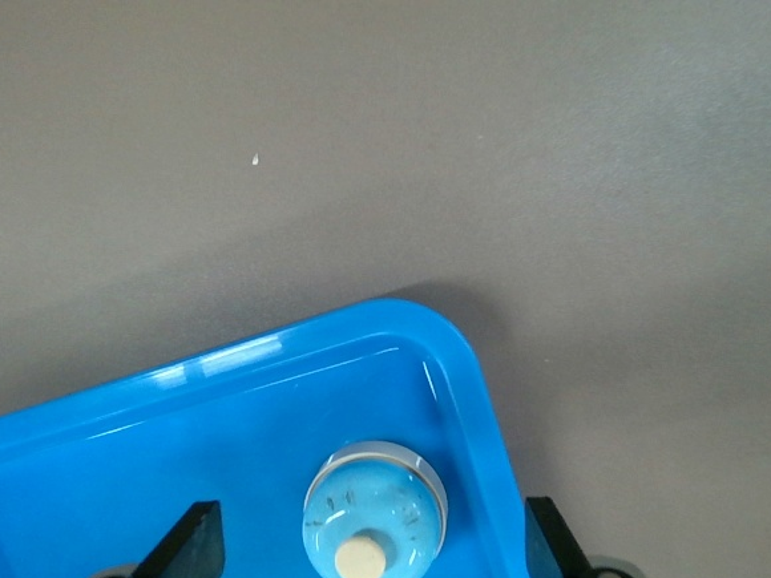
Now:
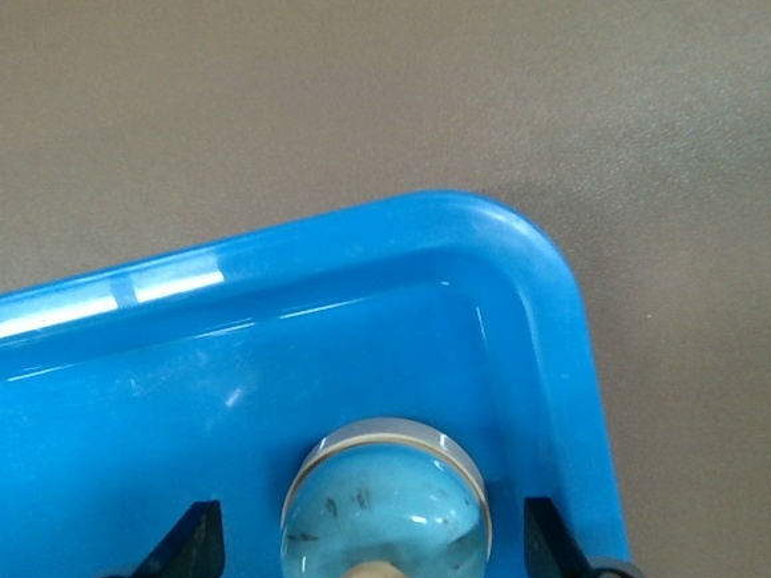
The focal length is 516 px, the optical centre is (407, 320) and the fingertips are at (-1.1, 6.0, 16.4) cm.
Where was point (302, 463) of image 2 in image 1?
[316, 474]
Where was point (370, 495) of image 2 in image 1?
[354, 494]
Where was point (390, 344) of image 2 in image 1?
[369, 390]
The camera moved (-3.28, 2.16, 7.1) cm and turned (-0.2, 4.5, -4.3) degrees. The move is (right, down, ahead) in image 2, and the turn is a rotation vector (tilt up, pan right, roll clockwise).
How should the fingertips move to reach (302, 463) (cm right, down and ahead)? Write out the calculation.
Same point in image 1: (316, 474)
Lens distortion: small
Without the rotation = (316, 474) rotated by (0.2, -4.5, 4.3) degrees = (262, 466)
Shift in x = 262 - 302 = -40 px
Pixels from centre = 262 - 407 = -145 px
Depth = (focal length * move right - pixels from centre * move ahead) / shift = (516 * (-3.28) - (-145) * 7.1) / (-40) = (-1692.48 - (-1029.5)) / (-40) = -662.98 / (-40) = 16.6 cm
Right of the camera = (x - centre x) * depth / focal length = (302 - 407) * 16.6 / 516 = -3.4 cm
Down from the camera = (y - centre y) * depth / focal length = (463 - 320) * 16.6 / 516 = 4.6 cm
Offset = (right, down, depth) - fingertips = (-3.4, 4.6, 16.6) - (-1.1, 6.0, 16.4) = (-2.3, -1.4, 0.2) cm
Would closing now pinch that exact spot? maybe
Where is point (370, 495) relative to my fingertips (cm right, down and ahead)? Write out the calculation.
Same point in image 1: (354, 494)
Lens distortion: small
Without the rotation = (354, 494) rotated by (0.2, -4.5, 4.3) degrees = (300, 488)
Shift in x = 300 - 370 = -70 px
Pixels from centre = 300 - 407 = -107 px
Depth = (focal length * move right - pixels from centre * move ahead) / shift = (516 * (-3.28) - (-107) * 7.1) / (-70) = (-1692.48 - (-759.7)) / (-70) = -932.78 / (-70) = 13.3 cm
Right of the camera = (x - centre x) * depth / focal length = (370 - 407) * 13.3 / 516 = -1.0 cm
Down from the camera = (y - centre y) * depth / focal length = (495 - 320) * 13.3 / 516 = 4.5 cm
Offset = (right, down, depth) - fingertips = (-1.0, 4.5, 13.3) - (-1.1, 6.0, 16.4) = (0.1, -1.5, -3.1) cm
Would closing now pinch that exact spot? no
